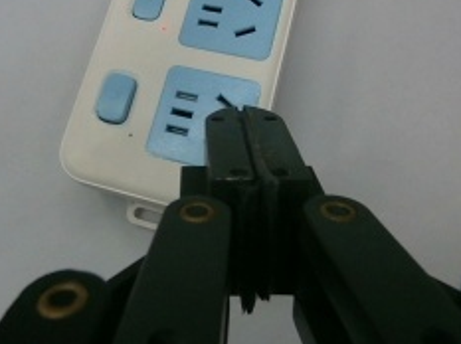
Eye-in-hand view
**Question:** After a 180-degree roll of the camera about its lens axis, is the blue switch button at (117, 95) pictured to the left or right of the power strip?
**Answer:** Right

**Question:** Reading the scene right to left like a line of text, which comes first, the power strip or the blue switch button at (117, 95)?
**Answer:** The power strip

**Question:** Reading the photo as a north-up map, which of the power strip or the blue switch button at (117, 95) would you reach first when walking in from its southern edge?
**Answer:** The blue switch button

